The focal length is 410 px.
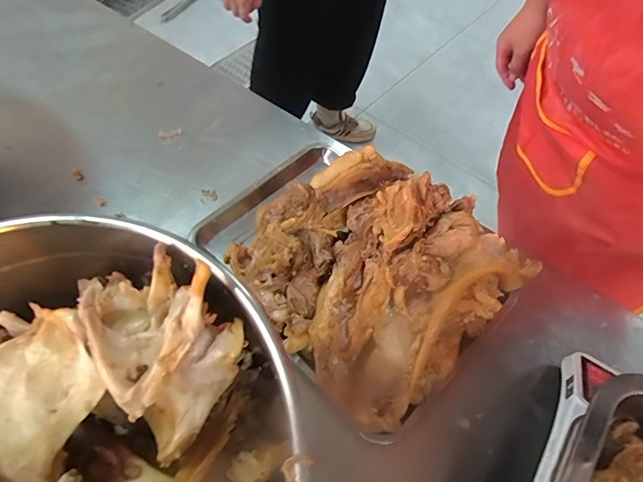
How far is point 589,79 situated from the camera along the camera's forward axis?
296 mm

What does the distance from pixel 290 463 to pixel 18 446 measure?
0.542ft

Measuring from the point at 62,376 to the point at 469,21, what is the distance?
2.495 metres

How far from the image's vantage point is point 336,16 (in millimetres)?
1097

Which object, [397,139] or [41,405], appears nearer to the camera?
[41,405]

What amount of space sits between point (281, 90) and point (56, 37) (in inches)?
22.59

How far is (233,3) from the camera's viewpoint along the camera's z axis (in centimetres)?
91.0

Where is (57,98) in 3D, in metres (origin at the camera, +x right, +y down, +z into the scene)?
(-0.436, -0.236, 0.673)

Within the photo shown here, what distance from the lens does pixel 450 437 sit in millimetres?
554

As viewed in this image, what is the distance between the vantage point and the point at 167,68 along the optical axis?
2.412ft

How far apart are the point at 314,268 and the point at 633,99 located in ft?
0.961

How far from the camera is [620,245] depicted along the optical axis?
49.8 cm

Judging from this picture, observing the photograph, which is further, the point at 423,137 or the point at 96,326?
the point at 423,137

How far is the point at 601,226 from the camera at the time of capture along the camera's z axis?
498mm

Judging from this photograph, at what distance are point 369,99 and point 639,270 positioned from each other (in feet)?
4.889

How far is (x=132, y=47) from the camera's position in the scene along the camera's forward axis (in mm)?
762

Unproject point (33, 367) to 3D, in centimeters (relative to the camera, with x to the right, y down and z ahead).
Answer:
(-17.4, 7.7, 24.7)

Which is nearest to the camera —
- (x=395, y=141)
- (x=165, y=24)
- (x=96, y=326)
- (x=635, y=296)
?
(x=96, y=326)

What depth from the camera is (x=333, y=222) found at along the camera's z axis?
0.437 m

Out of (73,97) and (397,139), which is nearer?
(73,97)

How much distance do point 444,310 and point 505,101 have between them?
1.868m

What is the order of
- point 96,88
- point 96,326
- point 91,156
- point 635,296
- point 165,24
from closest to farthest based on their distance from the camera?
point 96,326 < point 635,296 < point 91,156 < point 96,88 < point 165,24

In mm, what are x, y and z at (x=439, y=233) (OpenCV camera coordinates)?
(118, -8, 406)
